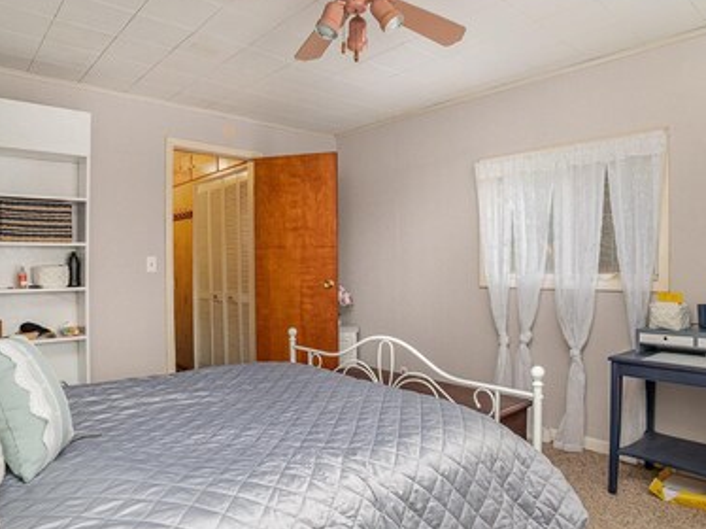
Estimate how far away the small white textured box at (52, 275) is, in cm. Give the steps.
Edges: (30, 276), (69, 276)
Physical size ≈ 25.5 cm
Size in the image = 69 - 30 = 39 px
Focal length ≈ 510 px
Depth = focal length × physical size / size in the image = 510 × 25.5 / 39 = 333.5 cm
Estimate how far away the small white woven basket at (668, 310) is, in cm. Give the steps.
Edges: (648, 311), (689, 311)
Physical size ≈ 22.4 cm
Size in the image = 689 - 648 = 41 px
Depth = focal length × physical size / size in the image = 510 × 22.4 / 41 = 278.6 cm
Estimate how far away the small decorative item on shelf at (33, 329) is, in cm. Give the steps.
Edges: (19, 326), (53, 337)
Physical size ≈ 23.6 cm
Size in the image = √((53 - 19)² + (337 - 326)²) = 36 px
Depth = focal length × physical size / size in the image = 510 × 23.6 / 36 = 334.3 cm
